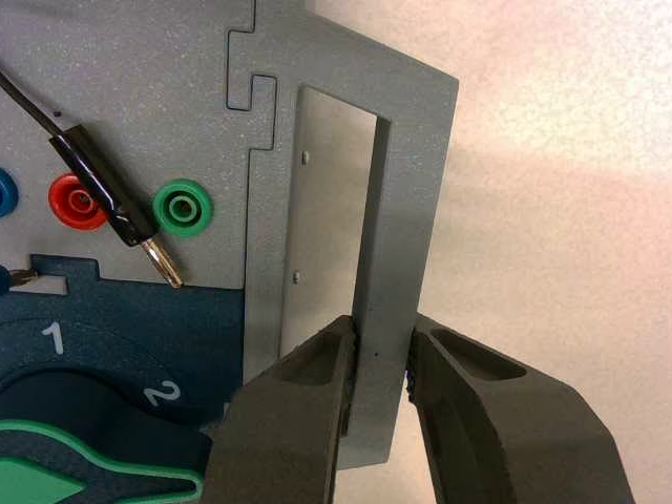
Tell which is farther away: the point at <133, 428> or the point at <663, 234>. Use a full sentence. Of the point at <133, 428> and the point at <663, 234>, the more remote from the camera is the point at <663, 234>.
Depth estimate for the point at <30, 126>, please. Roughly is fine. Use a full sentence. The distance between the lens and the point at <30, 126> is 10 cm.
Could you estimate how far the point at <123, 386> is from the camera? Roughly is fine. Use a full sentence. The point at <123, 386> lies at roughly 13 cm from the camera.
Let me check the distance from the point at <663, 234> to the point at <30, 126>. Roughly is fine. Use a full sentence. The point at <663, 234> and the point at <30, 126> sit about 24 cm from each other.
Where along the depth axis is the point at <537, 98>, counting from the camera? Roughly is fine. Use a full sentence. The range from the camera to the point at <537, 98> is 18 cm.
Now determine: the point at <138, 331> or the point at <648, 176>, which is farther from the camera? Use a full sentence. Between the point at <138, 331> and the point at <648, 176>, the greater distance from the camera belongs to the point at <648, 176>.
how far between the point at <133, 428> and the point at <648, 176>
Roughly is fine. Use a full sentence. The direct distance between the point at <133, 428> and the point at <648, 176> works out to 22 cm.
